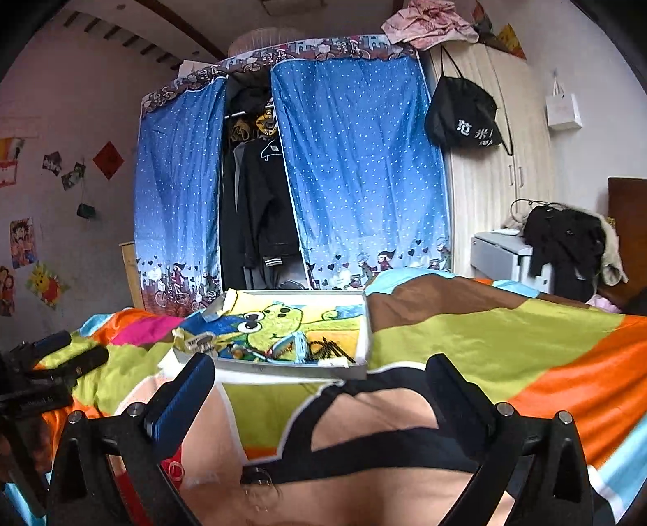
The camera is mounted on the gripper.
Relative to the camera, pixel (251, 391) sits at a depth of 0.35 meters.
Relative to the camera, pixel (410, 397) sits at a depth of 0.32 meters.
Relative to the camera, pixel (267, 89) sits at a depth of 1.04 meters.
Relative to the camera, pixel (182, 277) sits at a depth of 1.21 meters.
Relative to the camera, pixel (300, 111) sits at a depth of 0.97 meters.
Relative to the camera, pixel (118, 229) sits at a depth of 1.95 meters.
